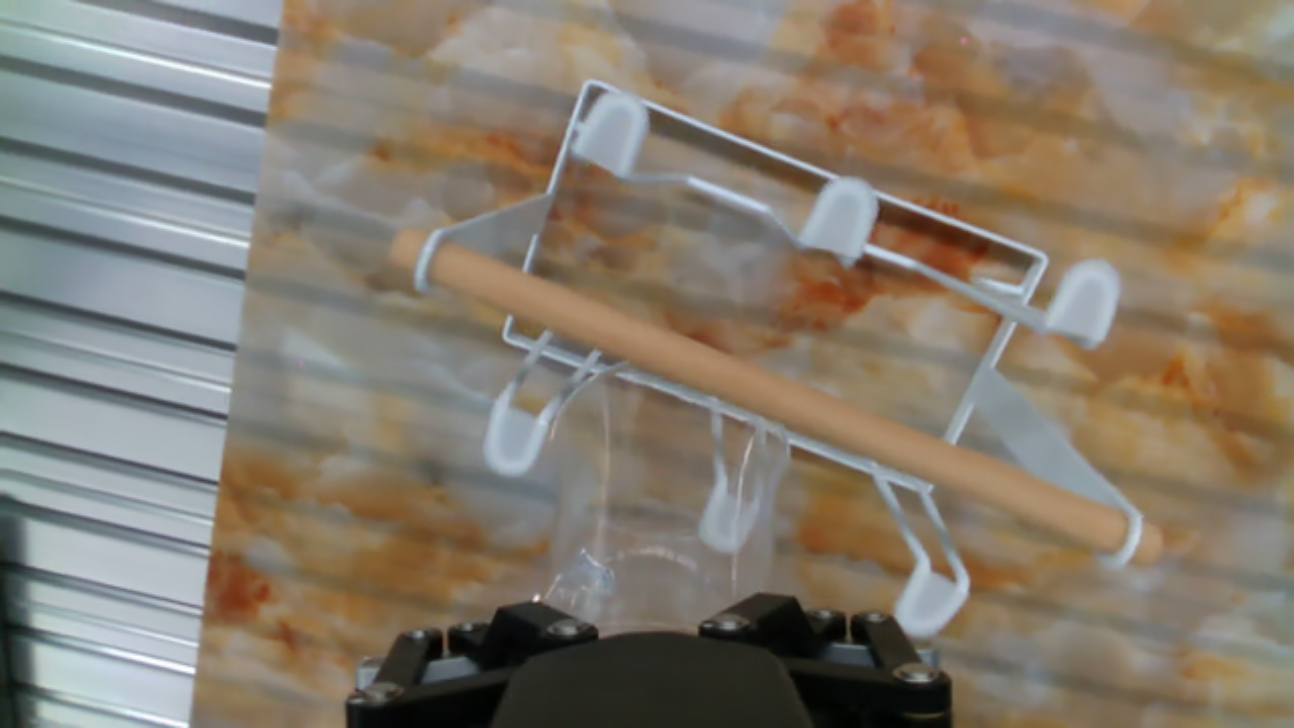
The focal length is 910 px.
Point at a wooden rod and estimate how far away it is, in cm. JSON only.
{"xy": [540, 302], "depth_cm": 27.5}
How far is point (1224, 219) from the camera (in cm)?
43.6
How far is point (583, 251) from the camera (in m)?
0.46
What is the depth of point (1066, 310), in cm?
28.4
